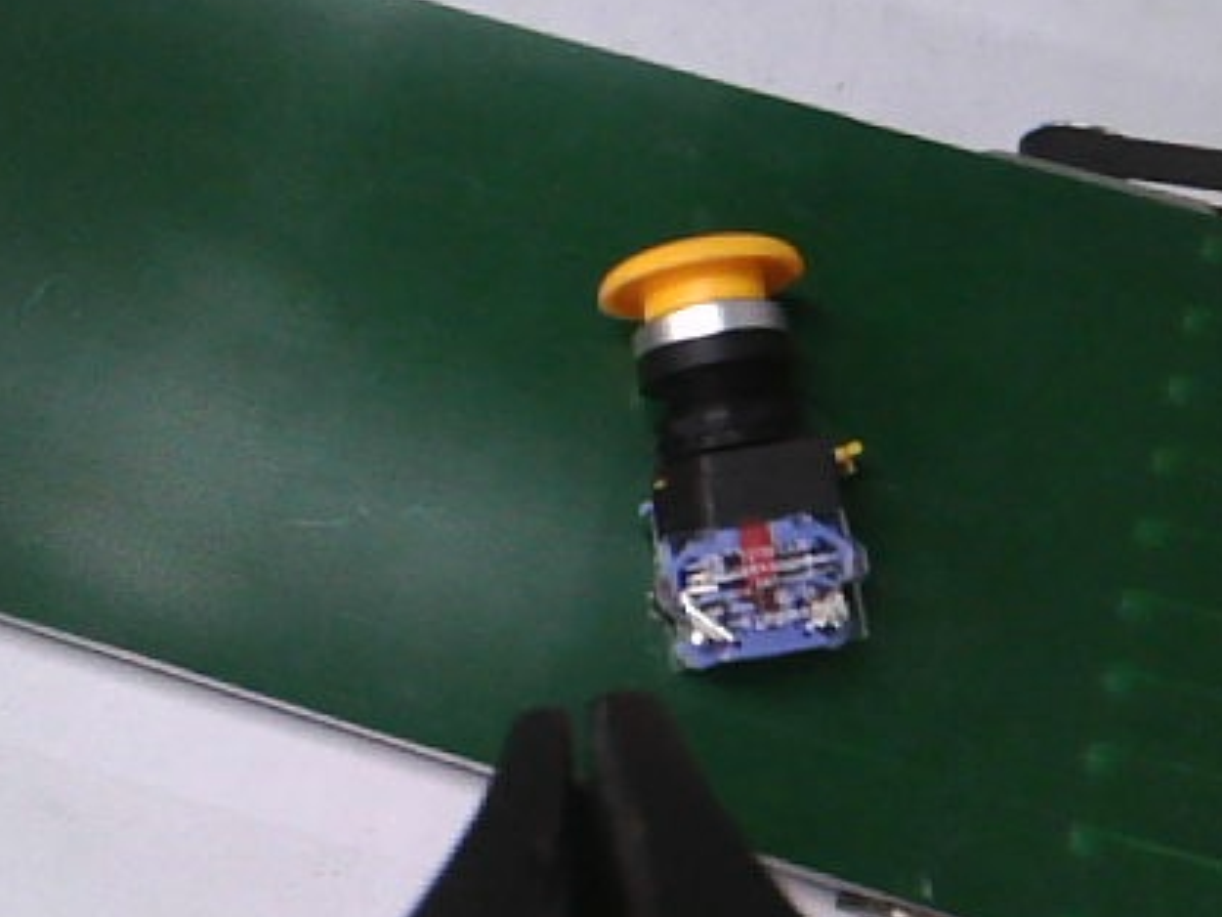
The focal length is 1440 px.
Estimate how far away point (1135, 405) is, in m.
0.279
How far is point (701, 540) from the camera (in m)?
0.259
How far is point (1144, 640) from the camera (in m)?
0.268
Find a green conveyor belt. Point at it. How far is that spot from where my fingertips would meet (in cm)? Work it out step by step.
Where the fingertips would meet: at (610, 819), depth: about 11.7 cm
Green conveyor belt: at (124, 279), depth: about 28.7 cm
Forward = object depth - fingertip depth = 28.7 - 11.7 = 17.0 cm
Right of the fingertips: about -9.2 cm
Down from the fingertips: about -6.0 cm
Total distance = sqrt(forward^2 + right^2 + down^2) = sqrt(17.0^2 + (-9.2)^2 + (-6.0)^2) = 20.2 cm
